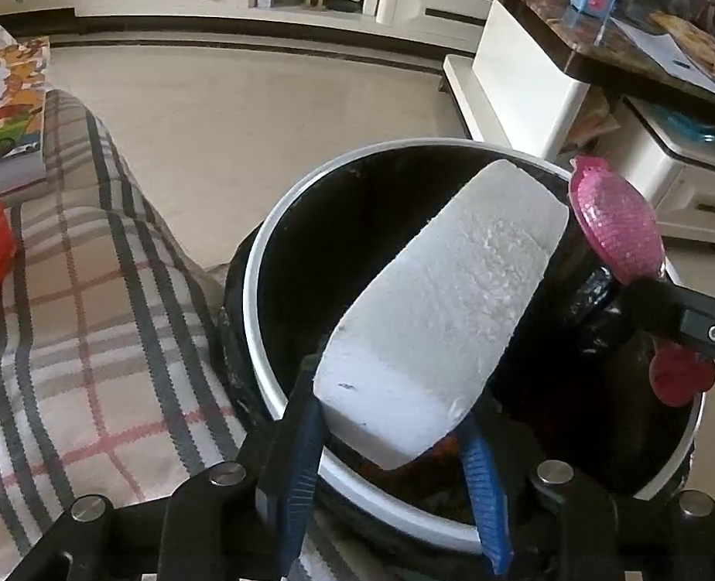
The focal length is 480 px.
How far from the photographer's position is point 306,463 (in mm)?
87

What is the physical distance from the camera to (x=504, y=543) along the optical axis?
0.217 feet

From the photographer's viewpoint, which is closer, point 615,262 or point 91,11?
point 615,262

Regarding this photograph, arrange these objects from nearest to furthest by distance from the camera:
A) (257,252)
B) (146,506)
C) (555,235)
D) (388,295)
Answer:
(146,506), (388,295), (555,235), (257,252)

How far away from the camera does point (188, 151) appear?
106.6 cm

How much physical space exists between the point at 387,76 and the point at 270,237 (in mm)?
1378

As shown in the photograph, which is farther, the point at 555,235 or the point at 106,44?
the point at 106,44

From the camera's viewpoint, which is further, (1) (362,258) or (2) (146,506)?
(1) (362,258)

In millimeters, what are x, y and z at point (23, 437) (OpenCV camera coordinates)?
(-120, 54, 135)

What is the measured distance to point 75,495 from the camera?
0.131 meters

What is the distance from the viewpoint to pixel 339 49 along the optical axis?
1.467m

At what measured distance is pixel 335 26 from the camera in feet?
4.580

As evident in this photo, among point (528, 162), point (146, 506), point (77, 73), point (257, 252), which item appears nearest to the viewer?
point (146, 506)

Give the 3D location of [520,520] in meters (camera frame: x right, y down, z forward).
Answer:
(0.026, 0.039, 0.069)

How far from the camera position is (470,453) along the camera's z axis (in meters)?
0.091

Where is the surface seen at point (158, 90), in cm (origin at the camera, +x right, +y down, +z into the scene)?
(-59.0, -57.1, 121.7)

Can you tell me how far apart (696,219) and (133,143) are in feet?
4.576

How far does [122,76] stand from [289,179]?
0.738 meters

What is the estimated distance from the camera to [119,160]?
254 millimetres

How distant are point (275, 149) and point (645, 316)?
3.491 ft

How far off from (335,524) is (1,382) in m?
0.133

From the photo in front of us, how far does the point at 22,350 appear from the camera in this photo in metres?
0.152

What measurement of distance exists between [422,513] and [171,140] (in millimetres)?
1156
